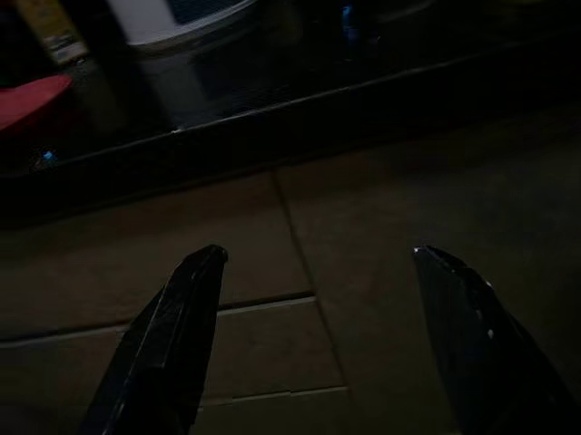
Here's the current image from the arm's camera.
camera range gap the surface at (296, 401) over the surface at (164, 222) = 189mm
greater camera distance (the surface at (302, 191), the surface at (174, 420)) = the surface at (302, 191)
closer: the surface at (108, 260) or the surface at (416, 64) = the surface at (416, 64)
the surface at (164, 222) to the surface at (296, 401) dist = 337mm
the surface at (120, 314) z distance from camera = 410mm
